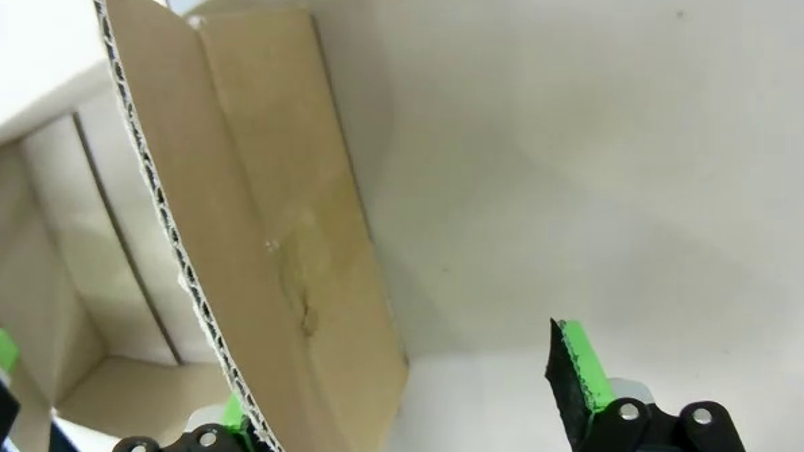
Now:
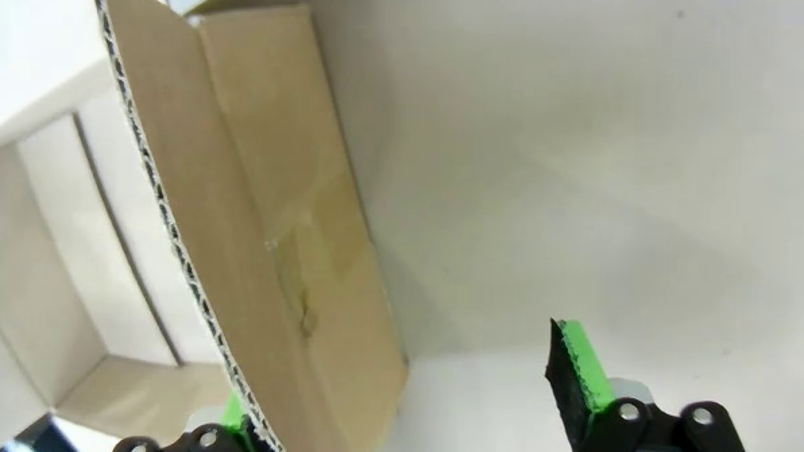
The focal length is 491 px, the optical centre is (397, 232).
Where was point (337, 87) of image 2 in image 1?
[337, 87]
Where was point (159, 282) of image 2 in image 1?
[160, 282]
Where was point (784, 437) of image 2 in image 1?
[783, 437]
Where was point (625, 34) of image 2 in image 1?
[624, 35]
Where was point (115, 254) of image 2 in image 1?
[115, 254]
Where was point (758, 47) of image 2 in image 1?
[758, 48]
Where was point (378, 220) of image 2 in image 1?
[378, 220]
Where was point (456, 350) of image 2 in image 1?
[456, 350]
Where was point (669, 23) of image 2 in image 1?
[669, 24]
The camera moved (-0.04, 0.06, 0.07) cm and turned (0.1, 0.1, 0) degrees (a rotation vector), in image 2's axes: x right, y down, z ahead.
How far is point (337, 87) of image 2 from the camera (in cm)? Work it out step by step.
Same point in image 1: (337, 87)
Lens distortion: small
Corrected for the turn = (337, 87) rotated by (-0.1, -0.1, 0) degrees = (336, 88)
Disparity in x = 336 − 337 = -1 px, too small to triangulate
Depth ≈ 25.9 cm
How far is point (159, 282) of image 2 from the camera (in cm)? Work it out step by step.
Same point in image 1: (160, 282)
Lens distortion: too large to triangulate
Depth ≈ 37.2 cm
